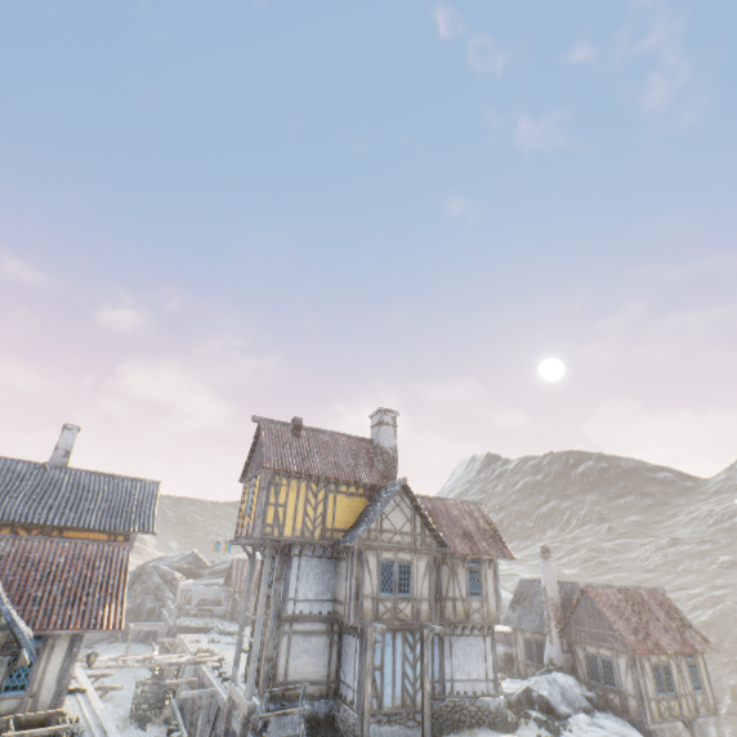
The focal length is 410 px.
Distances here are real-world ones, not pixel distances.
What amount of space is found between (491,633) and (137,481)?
21339 millimetres

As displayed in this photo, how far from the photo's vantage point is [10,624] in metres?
10.4

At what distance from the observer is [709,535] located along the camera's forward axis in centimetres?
7854

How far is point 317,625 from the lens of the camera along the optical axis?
1863cm

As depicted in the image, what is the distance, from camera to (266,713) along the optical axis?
15.6 m

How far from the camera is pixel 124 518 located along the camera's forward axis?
22.0m

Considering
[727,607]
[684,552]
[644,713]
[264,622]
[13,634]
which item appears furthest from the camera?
[684,552]

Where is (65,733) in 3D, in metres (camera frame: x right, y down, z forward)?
(-9.92, 11.97, 13.26)

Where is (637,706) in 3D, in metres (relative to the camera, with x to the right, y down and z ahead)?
(13.62, 17.38, 21.96)

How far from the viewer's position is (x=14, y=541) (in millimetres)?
16233

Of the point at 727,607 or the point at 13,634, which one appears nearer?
the point at 13,634

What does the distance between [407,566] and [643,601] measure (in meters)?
17.8

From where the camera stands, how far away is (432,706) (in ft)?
61.3

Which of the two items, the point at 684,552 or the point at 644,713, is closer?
the point at 644,713

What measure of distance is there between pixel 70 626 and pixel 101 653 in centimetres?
3562

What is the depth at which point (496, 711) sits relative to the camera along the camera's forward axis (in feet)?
64.9

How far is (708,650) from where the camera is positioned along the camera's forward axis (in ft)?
82.0

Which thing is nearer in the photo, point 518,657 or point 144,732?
point 144,732

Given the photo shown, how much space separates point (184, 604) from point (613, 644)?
4233 centimetres

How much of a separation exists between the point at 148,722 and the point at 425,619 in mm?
20484

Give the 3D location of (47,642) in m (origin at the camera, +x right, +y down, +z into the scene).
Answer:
(-11.72, 10.03, 14.69)

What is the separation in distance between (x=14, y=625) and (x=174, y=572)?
52140 mm

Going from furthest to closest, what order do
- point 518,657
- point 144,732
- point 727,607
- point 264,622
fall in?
point 727,607
point 518,657
point 144,732
point 264,622
